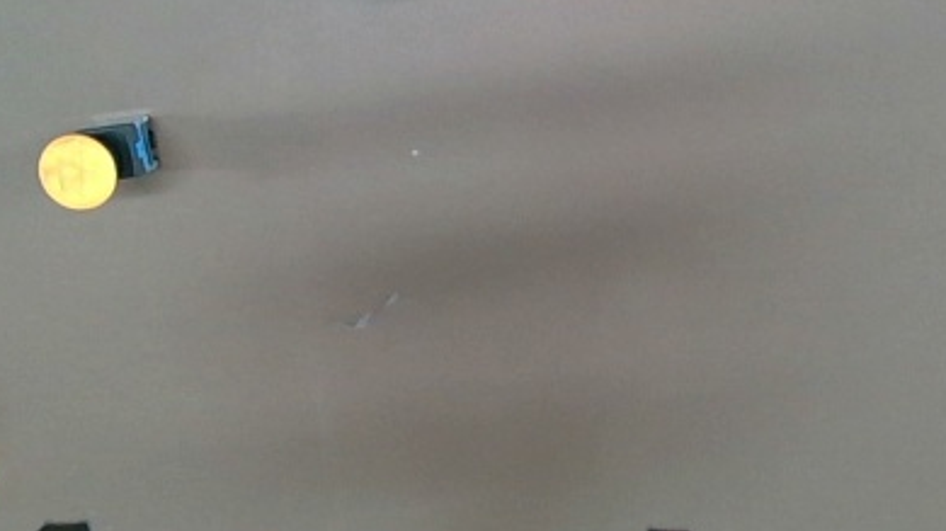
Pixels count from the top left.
Width of the yellow button please. Answer in a sentence.
=> The yellow button has a width of 4.0 centimetres.
If I'm looking through this camera, how far away is the yellow button? Answer in a sentence.
=> The distance between the camera and the yellow button comes out to 46.9 centimetres.
